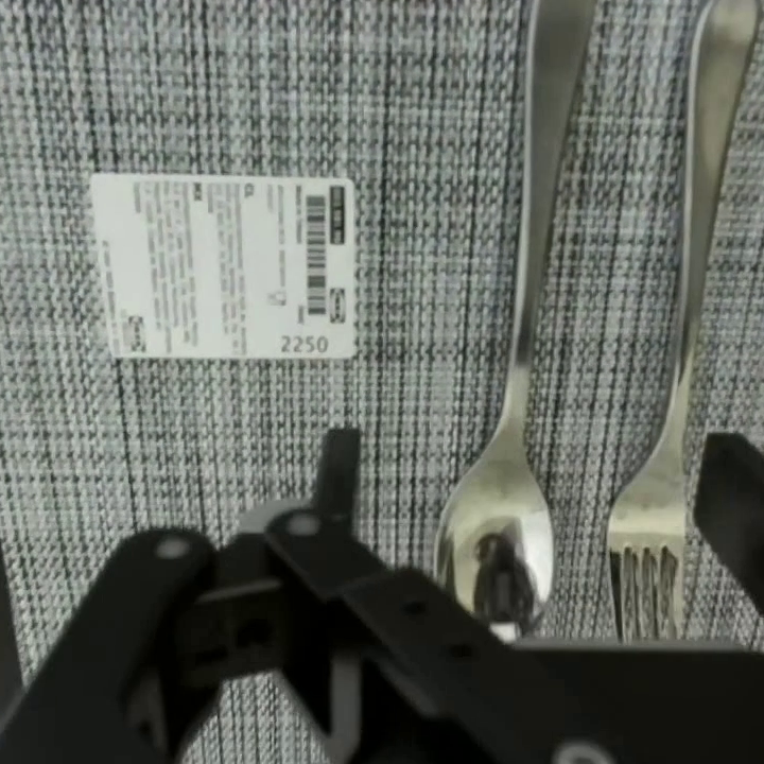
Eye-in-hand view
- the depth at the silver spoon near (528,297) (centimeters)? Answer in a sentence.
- The silver spoon near (528,297) sits 19.4 centimeters from the camera.
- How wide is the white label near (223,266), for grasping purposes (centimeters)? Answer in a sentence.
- The white label near (223,266) measures 6.1 centimeters across.
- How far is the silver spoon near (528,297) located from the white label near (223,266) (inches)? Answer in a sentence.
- The distance from the silver spoon near (528,297) to the white label near (223,266) is 3.0 inches.
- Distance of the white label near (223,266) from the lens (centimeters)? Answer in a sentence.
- The white label near (223,266) lies at roughly 18.8 centimeters from the camera.
